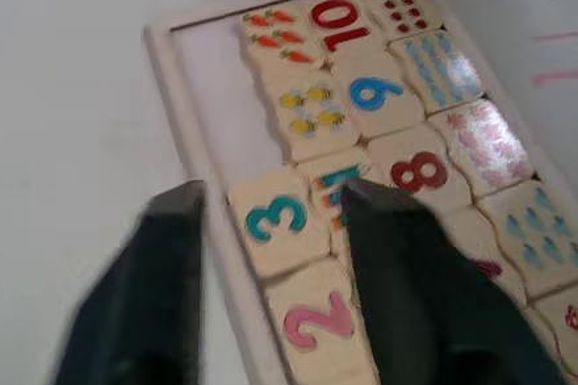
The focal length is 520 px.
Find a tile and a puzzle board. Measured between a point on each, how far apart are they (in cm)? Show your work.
Tile: at (284, 234), depth ≈ 18.3 cm
Puzzle board: at (308, 86), depth ≈ 21.0 cm
Difference across the image ≈ 5.6 cm
Depth difference = 21.0 - 18.3 = 2.7 cm
Total distance = √(difference across the image² + depth difference²) = √(5.6² + 2.7²) = 6.2 cm
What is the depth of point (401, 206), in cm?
8.2
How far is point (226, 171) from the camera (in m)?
0.194
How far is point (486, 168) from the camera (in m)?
0.194
